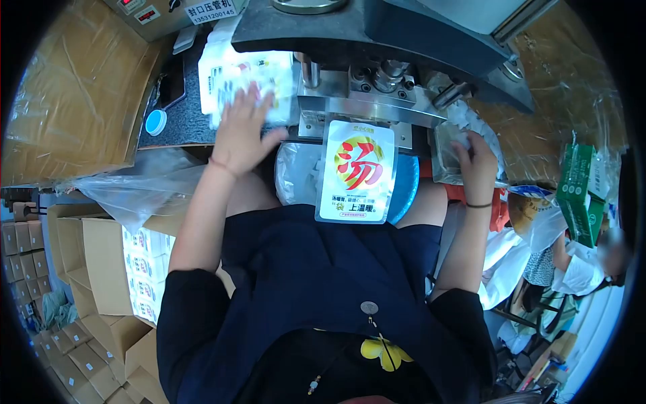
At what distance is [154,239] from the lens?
26.97 inches

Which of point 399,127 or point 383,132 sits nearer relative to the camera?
point 383,132

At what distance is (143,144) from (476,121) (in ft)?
2.502

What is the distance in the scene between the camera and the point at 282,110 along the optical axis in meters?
0.357

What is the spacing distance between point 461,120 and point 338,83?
297 mm

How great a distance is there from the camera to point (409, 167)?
52.2 centimetres

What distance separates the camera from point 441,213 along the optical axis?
1.782ft

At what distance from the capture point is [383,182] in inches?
13.23

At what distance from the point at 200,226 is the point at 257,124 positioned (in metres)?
0.202

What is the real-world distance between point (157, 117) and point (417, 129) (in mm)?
650

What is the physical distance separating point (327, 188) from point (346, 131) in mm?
97

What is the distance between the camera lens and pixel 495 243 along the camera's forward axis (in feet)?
1.952

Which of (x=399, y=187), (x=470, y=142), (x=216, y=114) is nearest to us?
(x=470, y=142)

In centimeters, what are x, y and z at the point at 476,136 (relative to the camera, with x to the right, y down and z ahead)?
(27.7, -11.5, 27.1)

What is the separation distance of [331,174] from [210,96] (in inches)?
11.51

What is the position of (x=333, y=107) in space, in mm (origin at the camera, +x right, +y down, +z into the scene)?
(27, -160, 325)

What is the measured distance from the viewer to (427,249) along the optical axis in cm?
47.9

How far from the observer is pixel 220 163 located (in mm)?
310

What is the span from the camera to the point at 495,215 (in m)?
0.517

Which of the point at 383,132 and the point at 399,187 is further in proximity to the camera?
the point at 399,187

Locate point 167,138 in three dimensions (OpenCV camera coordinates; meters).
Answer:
(-0.331, -0.141, 0.359)

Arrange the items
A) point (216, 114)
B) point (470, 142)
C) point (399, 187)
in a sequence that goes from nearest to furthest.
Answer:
point (470, 142) → point (216, 114) → point (399, 187)

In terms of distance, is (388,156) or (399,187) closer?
(388,156)
